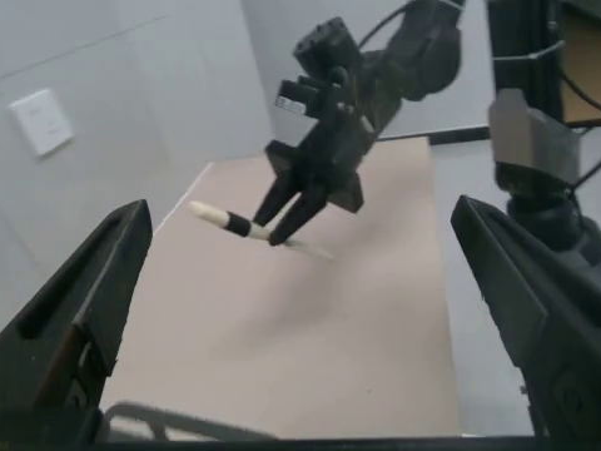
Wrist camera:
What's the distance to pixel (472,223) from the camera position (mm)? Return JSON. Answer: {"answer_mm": 119}
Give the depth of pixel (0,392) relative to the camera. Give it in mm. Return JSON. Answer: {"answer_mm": 64}
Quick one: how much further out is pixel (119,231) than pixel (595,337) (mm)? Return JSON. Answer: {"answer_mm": 29}
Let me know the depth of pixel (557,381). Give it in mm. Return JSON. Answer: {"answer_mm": 85}
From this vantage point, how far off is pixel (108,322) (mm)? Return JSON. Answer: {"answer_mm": 92}
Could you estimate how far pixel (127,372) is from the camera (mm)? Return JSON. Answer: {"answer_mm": 543}
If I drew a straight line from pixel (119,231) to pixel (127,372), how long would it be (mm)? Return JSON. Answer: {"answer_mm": 517}
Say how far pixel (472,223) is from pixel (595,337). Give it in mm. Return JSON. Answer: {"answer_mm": 47}
